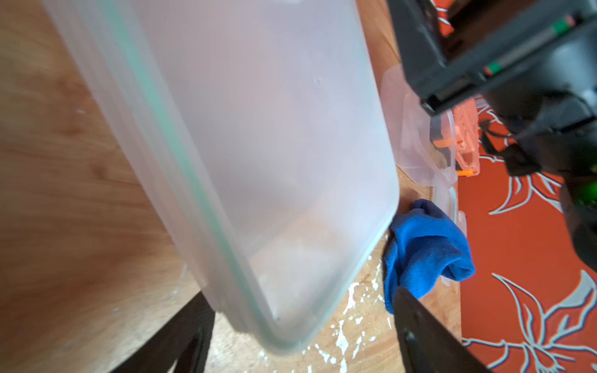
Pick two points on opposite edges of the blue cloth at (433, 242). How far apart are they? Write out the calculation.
Physical size ≈ 11.2 cm
Opposite edges: (385, 266), (460, 230)
Size in the image = √((460 − 385)² + (266 − 230)²) = 83 px
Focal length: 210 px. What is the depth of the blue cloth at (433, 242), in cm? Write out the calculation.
Depth = focal length × physical size ÷ size in the image = 210 × 11.2 ÷ 83 = 28.3 cm
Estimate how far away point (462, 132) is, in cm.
44.5
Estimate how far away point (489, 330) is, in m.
0.577
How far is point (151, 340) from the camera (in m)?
0.066
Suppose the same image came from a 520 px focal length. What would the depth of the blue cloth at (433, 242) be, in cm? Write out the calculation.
Depth = focal length × physical size ÷ size in the image = 520 × 11.2 ÷ 83 = 70.2 cm
